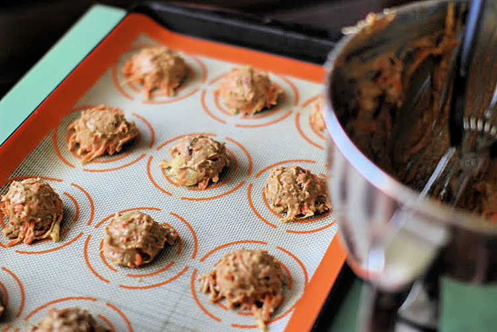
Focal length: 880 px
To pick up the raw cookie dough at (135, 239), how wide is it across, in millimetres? Approximately 45 millimetres.
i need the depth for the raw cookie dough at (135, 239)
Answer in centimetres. 53.1 centimetres or so.
